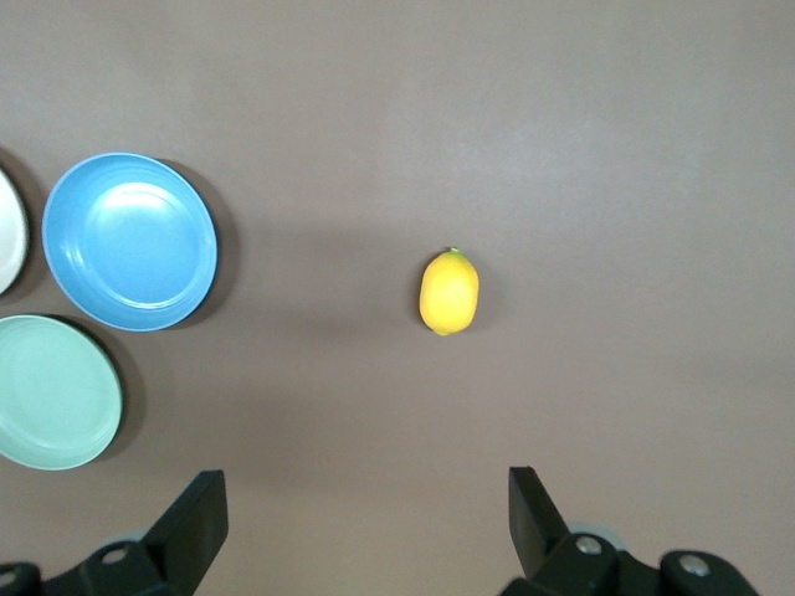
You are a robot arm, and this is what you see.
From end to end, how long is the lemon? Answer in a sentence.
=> I'd put the lemon at 8.6 centimeters.
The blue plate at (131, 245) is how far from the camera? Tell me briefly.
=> 54.7 centimeters.
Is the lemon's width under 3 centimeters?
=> nope
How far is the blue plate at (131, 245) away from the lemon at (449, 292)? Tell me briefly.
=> Around 36.7 centimeters.
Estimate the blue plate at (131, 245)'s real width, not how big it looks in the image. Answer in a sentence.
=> I'd estimate 19.7 centimeters.
